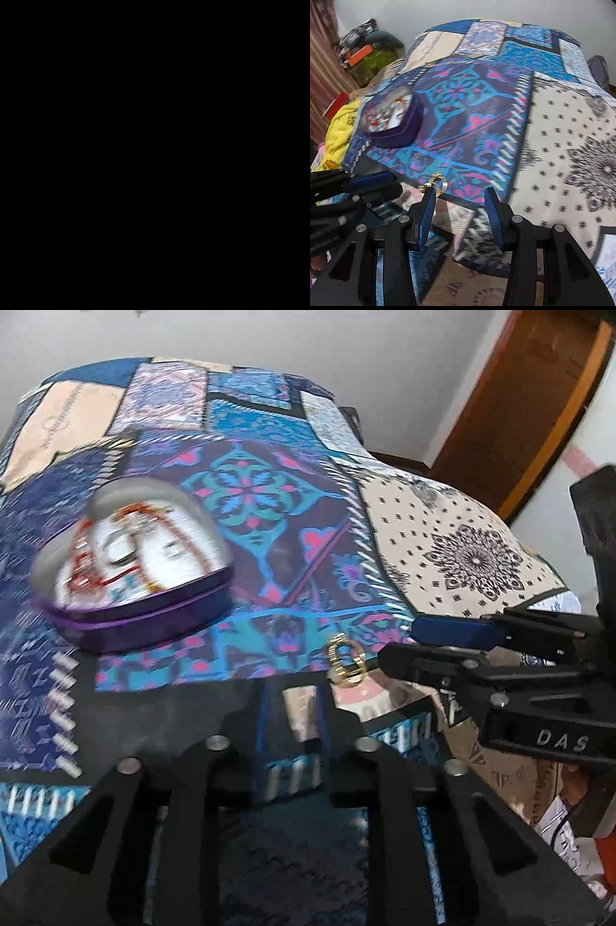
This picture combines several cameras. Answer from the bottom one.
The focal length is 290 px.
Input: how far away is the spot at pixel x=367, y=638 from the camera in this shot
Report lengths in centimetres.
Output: 16.9 centimetres
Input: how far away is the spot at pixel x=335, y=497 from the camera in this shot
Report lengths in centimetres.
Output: 22.0 centimetres
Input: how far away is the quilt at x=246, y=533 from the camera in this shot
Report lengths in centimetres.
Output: 17.7 centimetres
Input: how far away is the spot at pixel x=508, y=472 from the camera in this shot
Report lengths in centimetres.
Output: 130.2 centimetres
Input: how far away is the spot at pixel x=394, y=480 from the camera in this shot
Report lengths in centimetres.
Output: 28.0 centimetres
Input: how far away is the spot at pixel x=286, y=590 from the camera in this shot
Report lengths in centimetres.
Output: 16.6 centimetres
